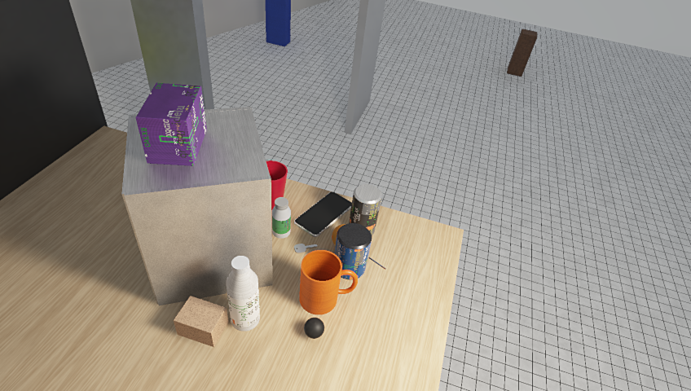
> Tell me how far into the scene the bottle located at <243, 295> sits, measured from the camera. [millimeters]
~779 mm
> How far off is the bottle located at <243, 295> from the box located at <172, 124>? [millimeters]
~313 mm
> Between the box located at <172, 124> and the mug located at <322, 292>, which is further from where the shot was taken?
the mug
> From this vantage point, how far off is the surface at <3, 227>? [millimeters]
~984 mm
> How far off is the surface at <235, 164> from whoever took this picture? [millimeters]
~763 mm
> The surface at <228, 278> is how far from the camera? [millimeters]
~782 mm
